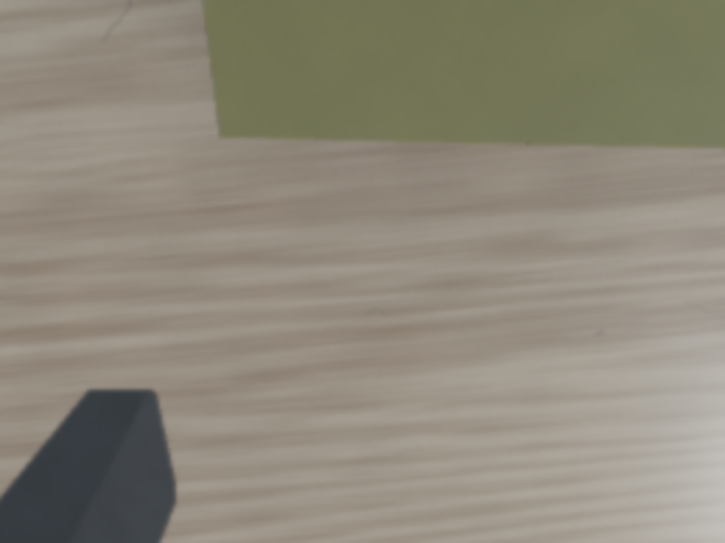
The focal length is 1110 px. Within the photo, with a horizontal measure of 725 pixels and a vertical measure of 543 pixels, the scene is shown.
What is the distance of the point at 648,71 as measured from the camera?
0.203m

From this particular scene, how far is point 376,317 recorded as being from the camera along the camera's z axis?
0.916 ft

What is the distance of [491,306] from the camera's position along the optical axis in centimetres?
27.3

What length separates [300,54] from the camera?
212 mm

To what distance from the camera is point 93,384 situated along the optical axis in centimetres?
30.3

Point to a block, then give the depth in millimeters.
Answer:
(488, 18), 202 millimeters
